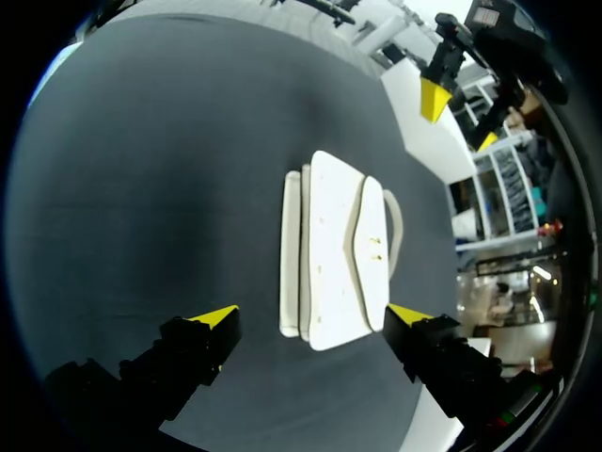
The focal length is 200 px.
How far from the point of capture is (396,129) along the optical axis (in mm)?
470

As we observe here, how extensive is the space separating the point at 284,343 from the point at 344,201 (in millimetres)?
173

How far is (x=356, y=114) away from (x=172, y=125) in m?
0.356

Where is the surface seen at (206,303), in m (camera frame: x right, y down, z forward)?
(-0.103, 0.068, 0.169)

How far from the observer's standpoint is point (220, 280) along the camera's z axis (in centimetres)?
18.2

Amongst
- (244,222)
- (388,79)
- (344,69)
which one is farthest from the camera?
(388,79)

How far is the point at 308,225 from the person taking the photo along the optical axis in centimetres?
18.5

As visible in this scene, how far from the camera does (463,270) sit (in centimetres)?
194.8

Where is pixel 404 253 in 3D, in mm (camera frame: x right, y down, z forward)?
(185, 38, 364)

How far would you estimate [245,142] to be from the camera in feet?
0.731

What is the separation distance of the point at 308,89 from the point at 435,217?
1.512 feet

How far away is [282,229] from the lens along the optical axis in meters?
0.229

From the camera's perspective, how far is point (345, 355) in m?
0.245

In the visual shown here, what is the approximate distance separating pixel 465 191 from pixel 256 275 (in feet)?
10.090

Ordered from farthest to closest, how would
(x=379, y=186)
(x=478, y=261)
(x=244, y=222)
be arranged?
1. (x=478, y=261)
2. (x=379, y=186)
3. (x=244, y=222)

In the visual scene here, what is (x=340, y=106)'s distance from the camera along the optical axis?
0.348 m

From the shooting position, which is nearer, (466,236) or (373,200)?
(373,200)

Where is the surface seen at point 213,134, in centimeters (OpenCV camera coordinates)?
(-11.8, -12.2, 20.1)

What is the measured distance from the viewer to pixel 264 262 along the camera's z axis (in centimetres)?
21.2

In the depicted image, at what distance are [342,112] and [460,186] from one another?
9.693 ft

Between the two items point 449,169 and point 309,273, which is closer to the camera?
point 309,273

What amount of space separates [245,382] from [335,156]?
0.338 m
